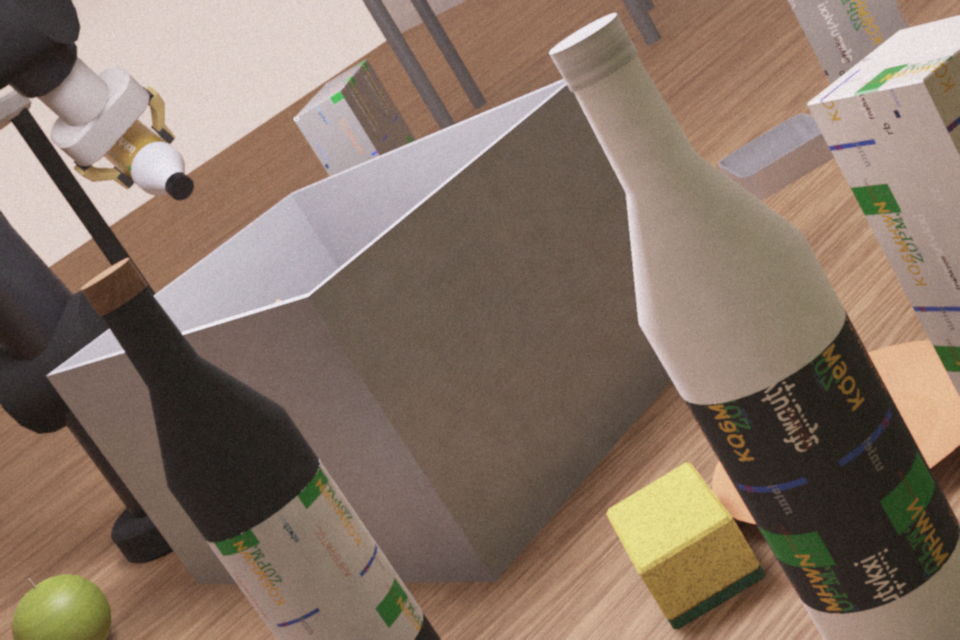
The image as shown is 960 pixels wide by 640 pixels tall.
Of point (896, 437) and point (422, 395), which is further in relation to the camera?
point (422, 395)

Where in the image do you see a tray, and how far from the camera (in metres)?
[772,150], 1.355 metres

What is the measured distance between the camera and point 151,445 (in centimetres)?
107.8

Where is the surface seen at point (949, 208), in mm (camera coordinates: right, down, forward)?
(193, -46, 568)

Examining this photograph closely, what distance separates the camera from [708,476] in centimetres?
84.5

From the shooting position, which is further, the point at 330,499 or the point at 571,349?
the point at 571,349

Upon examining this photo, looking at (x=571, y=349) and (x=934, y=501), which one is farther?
(x=571, y=349)

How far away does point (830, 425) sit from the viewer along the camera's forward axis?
1.792 feet

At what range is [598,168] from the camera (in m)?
0.994

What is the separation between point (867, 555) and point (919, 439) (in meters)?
0.198

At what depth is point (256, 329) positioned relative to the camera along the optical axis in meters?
0.879

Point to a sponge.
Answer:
[685,545]

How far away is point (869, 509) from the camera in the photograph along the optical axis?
55.6 cm

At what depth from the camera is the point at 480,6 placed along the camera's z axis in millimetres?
5027

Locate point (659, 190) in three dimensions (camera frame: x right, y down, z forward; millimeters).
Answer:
(70, -51, 539)

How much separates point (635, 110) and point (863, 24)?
1.787ft

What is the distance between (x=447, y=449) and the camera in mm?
869

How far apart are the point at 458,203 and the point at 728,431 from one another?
15.17 inches

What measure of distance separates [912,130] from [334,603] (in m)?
0.393
